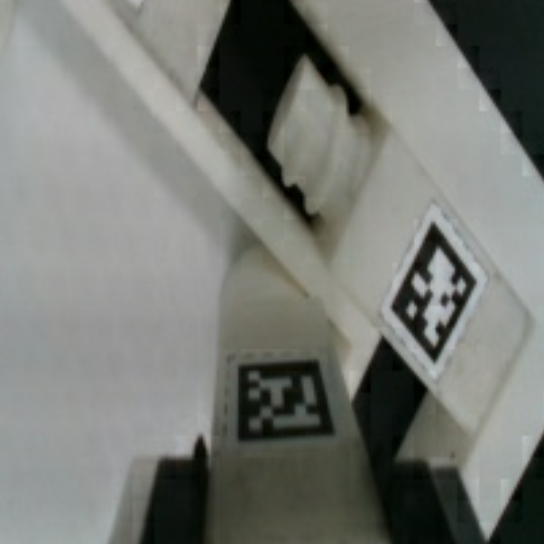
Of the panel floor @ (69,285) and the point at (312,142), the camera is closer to the point at (312,142).
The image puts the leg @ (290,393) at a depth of 9.1 centimeters.
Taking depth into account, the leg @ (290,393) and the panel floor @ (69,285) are 9.6 centimeters apart.
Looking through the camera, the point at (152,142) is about 14.2 centimeters away.
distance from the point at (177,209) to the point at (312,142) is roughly 5.0 centimeters
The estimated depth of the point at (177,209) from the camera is 14.8 centimeters.
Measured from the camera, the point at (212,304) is 15.5 centimeters away.
